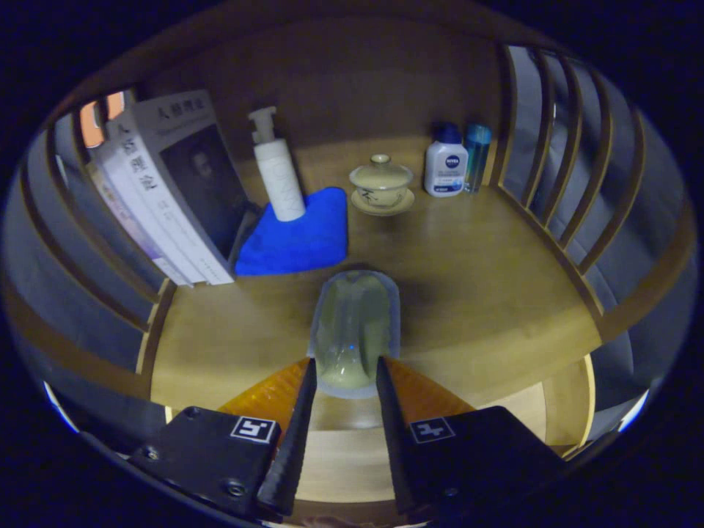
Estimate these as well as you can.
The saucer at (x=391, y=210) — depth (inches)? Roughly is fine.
12
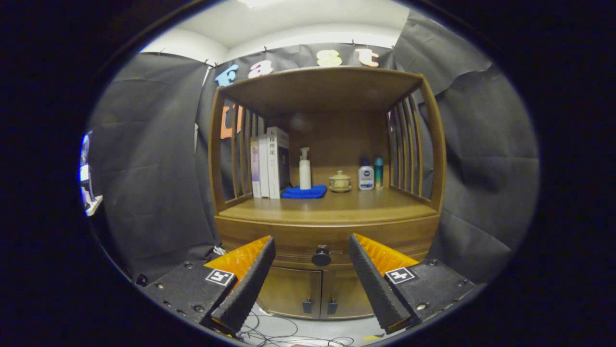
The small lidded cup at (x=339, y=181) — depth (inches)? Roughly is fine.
21
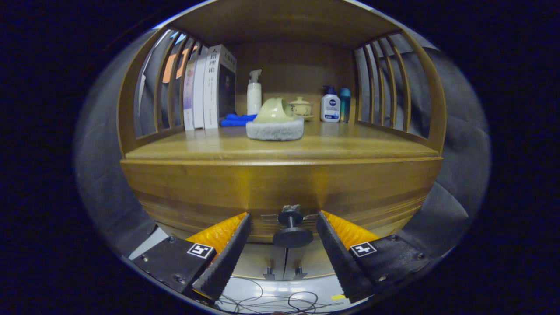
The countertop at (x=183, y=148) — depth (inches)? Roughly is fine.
5
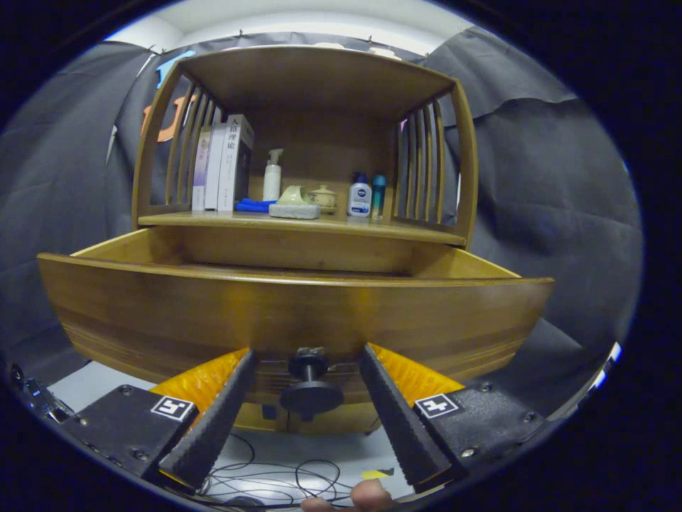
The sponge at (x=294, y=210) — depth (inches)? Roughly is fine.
12
